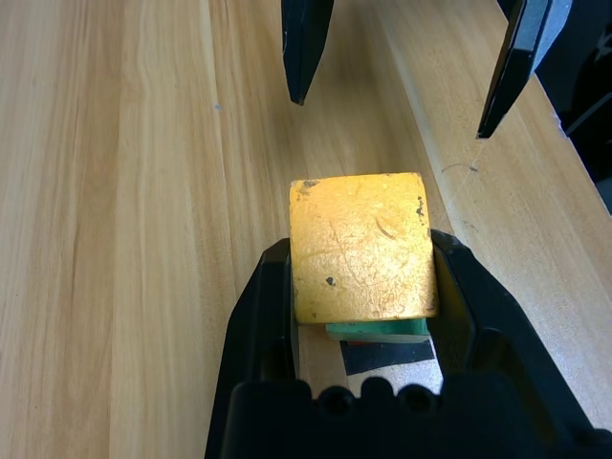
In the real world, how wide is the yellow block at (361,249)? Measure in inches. Probably around 1.6 in.
